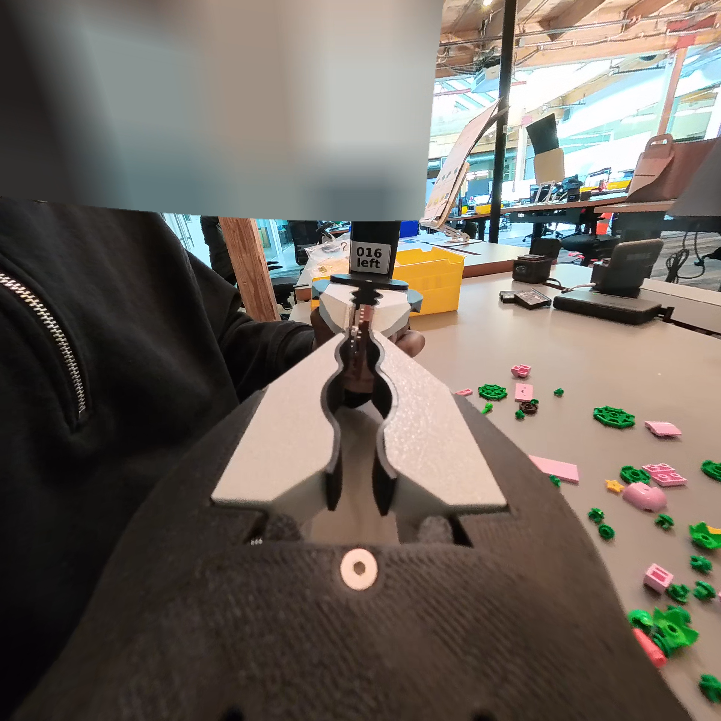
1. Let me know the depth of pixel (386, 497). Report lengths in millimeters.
75 millimeters.
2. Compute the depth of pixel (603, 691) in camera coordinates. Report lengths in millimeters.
38 millimeters.
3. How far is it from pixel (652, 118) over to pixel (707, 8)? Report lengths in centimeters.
141.1 centimeters.
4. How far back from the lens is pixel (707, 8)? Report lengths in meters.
4.519 meters.
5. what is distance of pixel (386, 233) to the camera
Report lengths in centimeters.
27.4 centimeters.
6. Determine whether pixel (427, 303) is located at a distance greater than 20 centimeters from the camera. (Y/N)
Y.
